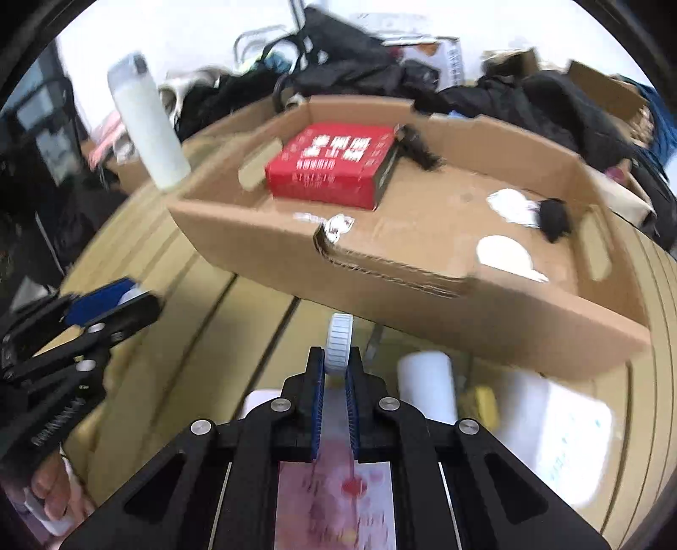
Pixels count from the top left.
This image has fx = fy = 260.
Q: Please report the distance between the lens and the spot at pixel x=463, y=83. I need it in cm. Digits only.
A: 49.2
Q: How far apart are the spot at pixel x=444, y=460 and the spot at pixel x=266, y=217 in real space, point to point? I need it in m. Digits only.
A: 0.126
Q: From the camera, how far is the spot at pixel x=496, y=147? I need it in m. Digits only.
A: 0.198
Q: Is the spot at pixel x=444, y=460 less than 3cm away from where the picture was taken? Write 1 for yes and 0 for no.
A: 0
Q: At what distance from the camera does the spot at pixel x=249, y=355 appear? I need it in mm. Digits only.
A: 157
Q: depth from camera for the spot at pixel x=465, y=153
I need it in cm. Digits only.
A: 22.1
